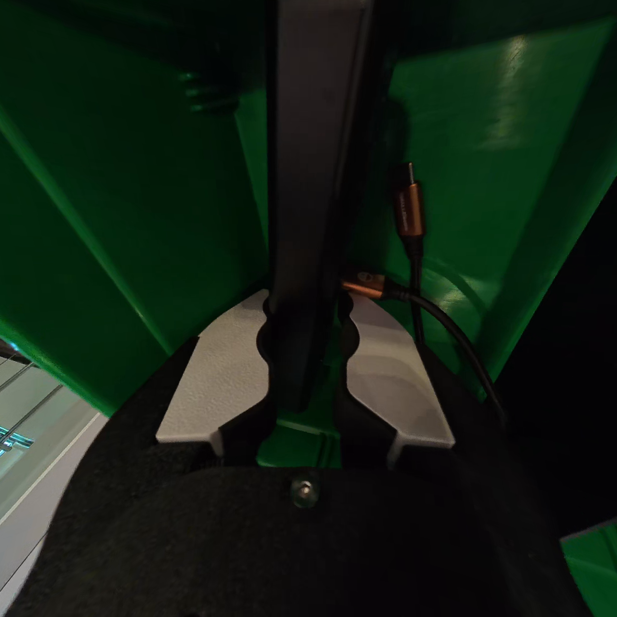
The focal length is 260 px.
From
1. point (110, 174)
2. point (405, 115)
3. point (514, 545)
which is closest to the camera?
point (514, 545)

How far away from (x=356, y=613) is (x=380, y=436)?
32 millimetres

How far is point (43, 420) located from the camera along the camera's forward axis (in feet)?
8.991

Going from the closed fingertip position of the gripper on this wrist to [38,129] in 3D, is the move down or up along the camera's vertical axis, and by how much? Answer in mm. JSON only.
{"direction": "up", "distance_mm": 29}

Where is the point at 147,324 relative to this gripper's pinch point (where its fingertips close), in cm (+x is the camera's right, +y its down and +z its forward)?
(-5.2, 1.4, -5.8)

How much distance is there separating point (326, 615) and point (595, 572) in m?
0.167

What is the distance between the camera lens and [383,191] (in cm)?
10.8

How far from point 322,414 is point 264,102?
17.2 centimetres

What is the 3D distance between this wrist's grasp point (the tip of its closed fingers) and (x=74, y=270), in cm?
9.8

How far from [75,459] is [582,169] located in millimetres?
3278

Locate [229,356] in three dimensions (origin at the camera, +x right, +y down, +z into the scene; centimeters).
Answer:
(-2.6, 1.6, 8.5)

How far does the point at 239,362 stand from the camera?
82 millimetres

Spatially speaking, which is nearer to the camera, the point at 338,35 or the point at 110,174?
the point at 338,35

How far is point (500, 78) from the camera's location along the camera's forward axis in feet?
0.257

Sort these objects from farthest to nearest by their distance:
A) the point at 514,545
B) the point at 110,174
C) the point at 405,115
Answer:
the point at 405,115, the point at 110,174, the point at 514,545

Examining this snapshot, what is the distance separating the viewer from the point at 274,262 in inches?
3.41

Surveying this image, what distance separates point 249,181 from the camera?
118 mm

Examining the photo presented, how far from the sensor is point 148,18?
0.221 feet

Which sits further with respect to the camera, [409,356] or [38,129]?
[409,356]

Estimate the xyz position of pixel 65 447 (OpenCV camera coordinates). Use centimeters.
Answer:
(-223.8, 127.6, 238.3)

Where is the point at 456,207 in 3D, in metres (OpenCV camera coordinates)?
(0.060, -0.041, 0.105)

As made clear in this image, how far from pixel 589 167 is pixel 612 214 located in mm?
18

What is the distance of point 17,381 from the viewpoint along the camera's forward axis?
316.3 cm

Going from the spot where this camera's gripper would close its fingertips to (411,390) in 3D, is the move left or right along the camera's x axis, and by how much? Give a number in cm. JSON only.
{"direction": "right", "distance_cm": 3.0}

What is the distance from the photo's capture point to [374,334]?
0.096 m

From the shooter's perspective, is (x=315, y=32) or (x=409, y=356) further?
(x=409, y=356)

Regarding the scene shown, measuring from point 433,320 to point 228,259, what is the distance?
114 millimetres
